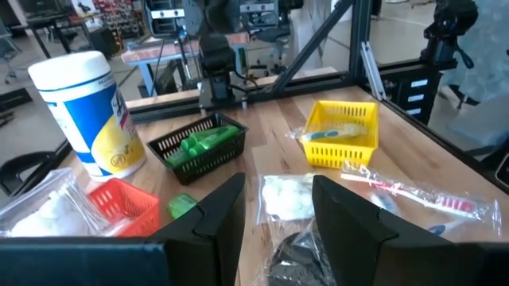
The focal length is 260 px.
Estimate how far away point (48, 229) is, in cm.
29.5
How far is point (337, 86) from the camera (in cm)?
68.3
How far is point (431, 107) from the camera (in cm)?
73.8
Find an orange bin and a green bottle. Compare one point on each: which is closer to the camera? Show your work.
Orange bin: pixel (121, 201), depth: about 38.5 cm
Green bottle: pixel (225, 132), depth: about 45.6 cm
Depths: 38.5 < 45.6
Closer to the camera: orange bin
